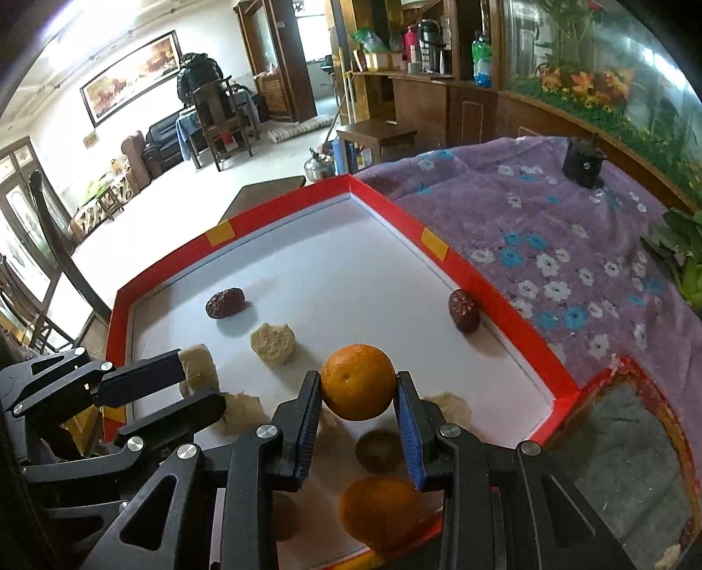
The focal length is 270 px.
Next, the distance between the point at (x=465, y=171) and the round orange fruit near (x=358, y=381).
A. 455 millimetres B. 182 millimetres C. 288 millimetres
C
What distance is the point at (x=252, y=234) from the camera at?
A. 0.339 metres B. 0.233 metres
B
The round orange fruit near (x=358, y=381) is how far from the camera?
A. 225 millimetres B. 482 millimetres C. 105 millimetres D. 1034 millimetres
C
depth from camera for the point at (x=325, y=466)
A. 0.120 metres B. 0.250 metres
A
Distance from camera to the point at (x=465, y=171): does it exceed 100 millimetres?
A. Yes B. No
A
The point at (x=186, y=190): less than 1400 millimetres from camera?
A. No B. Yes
A
